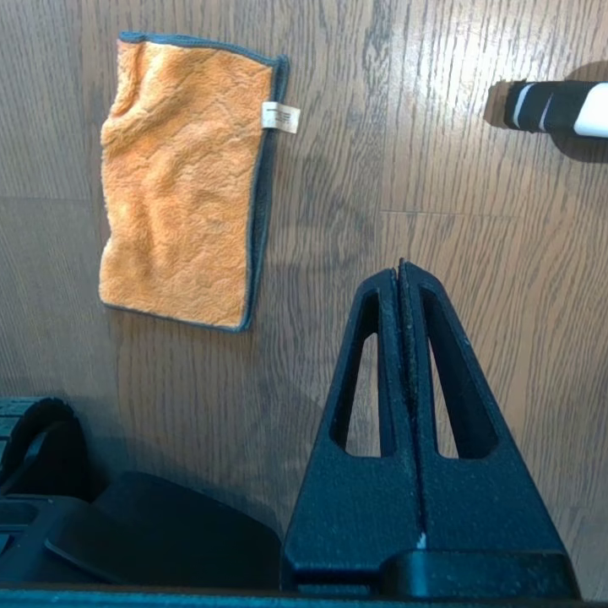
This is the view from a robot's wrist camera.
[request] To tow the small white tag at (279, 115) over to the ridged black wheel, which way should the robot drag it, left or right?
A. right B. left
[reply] B
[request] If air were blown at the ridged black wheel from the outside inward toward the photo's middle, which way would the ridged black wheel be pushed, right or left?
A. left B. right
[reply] B
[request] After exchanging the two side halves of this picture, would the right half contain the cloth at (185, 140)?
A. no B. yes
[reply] B
